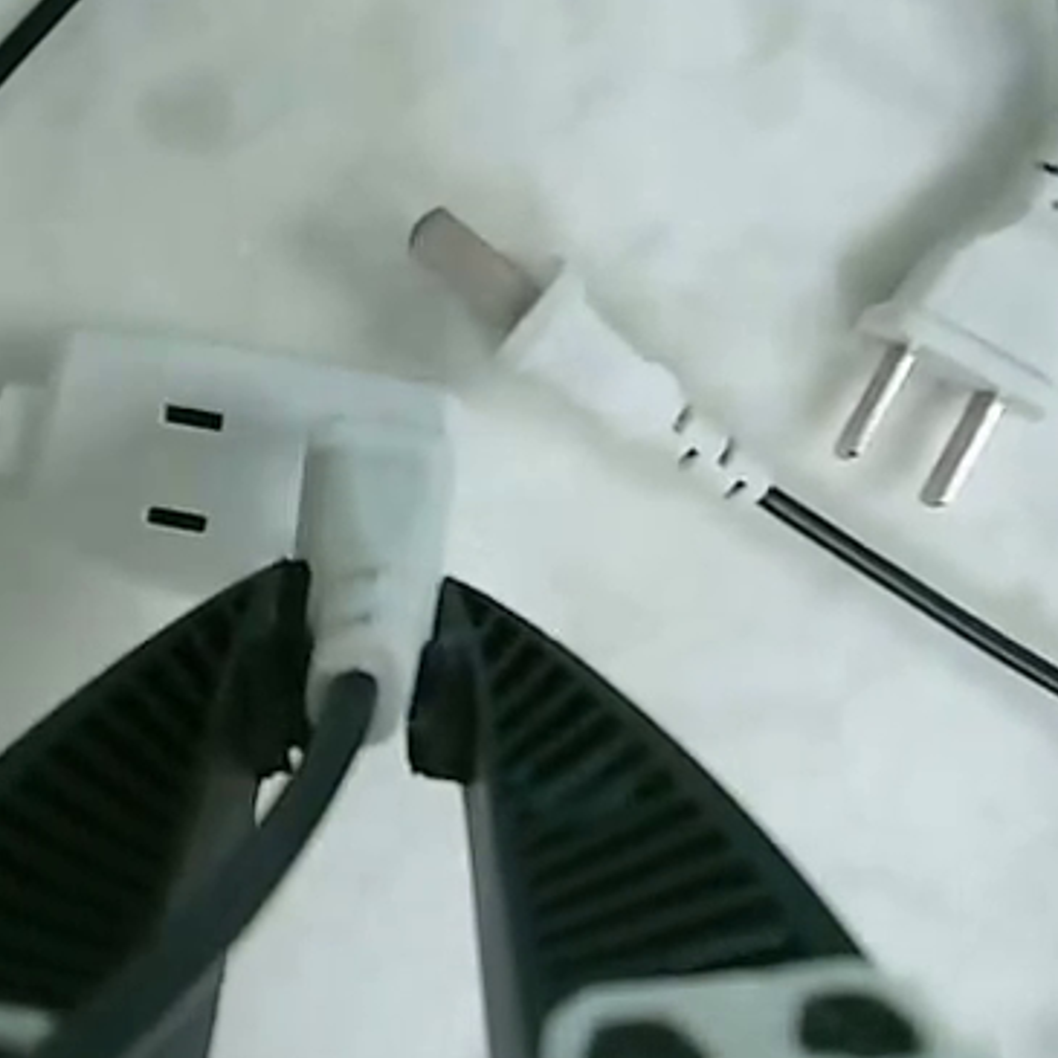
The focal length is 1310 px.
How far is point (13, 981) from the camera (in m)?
0.081
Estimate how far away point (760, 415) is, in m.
0.171
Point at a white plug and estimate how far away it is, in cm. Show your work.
Pixel: (984, 311)
Opposite edges: (931, 252), (1056, 374)
Size in the image = sqrt((1056 - 931)**2 + (374 - 252)**2) = 175 px
Actual size ~ 2.1 cm
Distance = focal length * actual size / size in the image = 1310 * 2.1 / 175 = 15.7 cm
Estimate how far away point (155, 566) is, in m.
0.164
